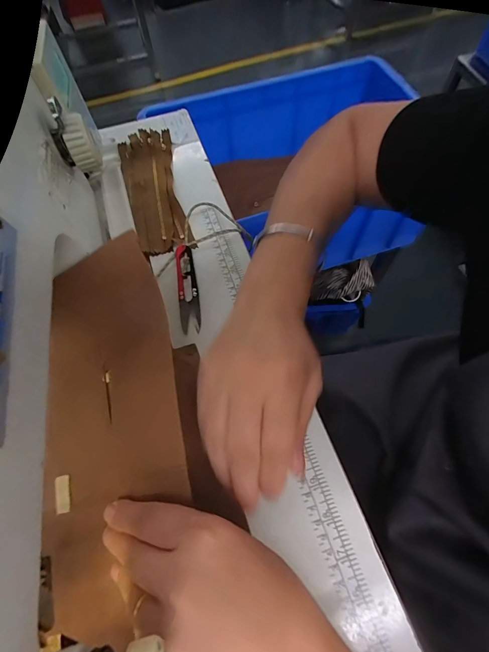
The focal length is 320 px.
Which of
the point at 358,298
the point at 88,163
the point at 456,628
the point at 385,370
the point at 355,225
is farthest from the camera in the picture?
the point at 358,298

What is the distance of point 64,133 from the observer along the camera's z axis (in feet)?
0.795

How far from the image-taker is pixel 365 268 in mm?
765

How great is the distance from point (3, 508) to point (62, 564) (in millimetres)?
186

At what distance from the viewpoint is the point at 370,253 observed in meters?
0.676

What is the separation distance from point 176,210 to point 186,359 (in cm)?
19.4

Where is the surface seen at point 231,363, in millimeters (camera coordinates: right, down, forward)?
(-8, 22, 188)

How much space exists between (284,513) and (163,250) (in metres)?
0.291

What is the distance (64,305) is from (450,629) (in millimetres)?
487

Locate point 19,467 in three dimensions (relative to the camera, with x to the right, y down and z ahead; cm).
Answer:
(-8.7, 5.5, 12.3)

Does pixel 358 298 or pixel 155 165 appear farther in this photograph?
pixel 358 298

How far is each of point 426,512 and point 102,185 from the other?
52.3 centimetres

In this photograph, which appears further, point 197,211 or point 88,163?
point 197,211

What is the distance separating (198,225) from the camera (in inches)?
15.32

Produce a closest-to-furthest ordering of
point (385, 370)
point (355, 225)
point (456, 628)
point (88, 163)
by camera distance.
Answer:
point (88, 163), point (456, 628), point (385, 370), point (355, 225)

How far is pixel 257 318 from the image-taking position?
21.6 cm

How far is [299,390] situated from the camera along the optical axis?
0.179m

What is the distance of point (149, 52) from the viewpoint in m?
1.579

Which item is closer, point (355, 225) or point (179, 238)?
point (179, 238)

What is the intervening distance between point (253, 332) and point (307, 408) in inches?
2.36

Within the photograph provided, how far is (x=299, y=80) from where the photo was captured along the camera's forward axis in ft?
2.149

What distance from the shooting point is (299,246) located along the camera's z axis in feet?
0.837

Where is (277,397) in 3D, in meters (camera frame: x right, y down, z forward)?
(0.018, 0.040, 0.178)
